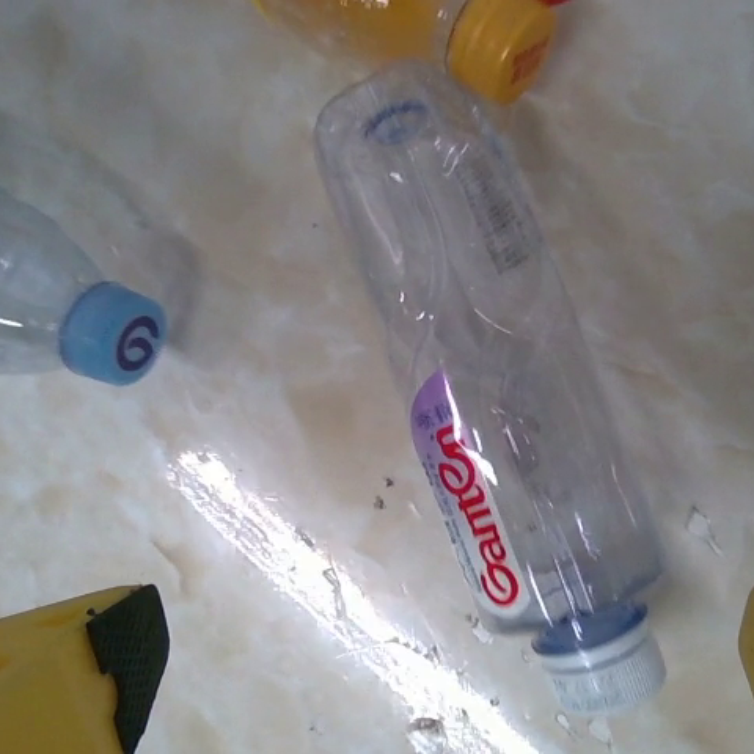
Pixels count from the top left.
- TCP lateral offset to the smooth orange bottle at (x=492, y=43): Right 12 mm.
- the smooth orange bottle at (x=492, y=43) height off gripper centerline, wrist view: Up 83 mm.
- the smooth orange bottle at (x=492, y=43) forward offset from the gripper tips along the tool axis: 126 mm.
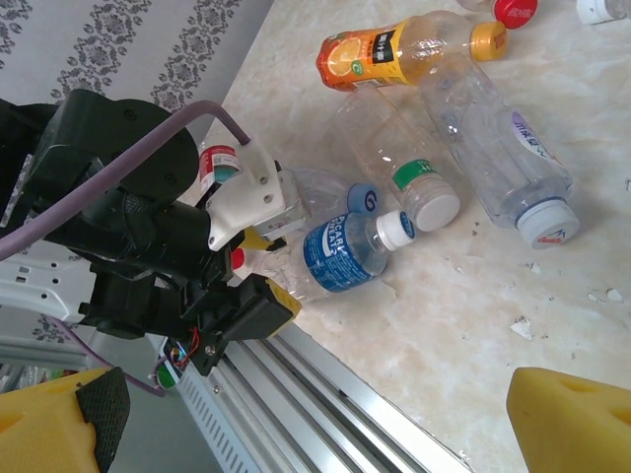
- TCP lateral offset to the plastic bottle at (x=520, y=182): Right 131 mm.
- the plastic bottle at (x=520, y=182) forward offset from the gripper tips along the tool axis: 168 mm.
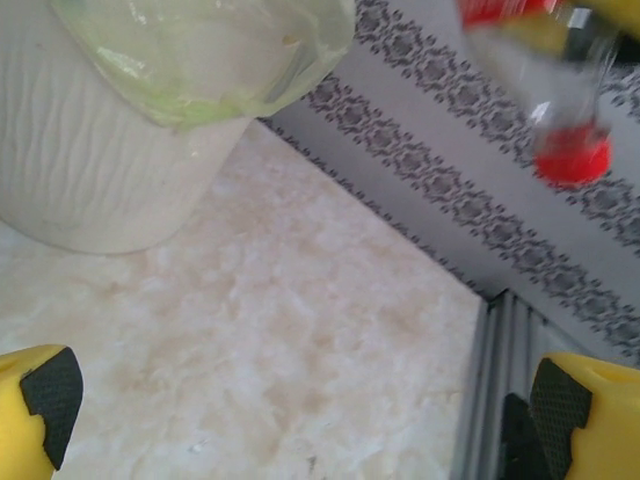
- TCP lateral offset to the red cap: Right 118 mm.
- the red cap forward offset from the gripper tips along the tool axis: 120 mm.
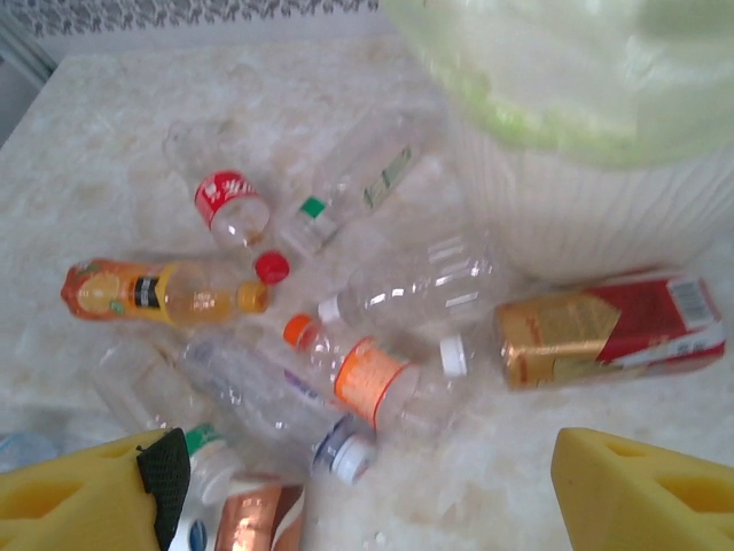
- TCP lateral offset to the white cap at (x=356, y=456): Left 8 mm.
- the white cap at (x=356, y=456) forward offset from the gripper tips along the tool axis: 165 mm.
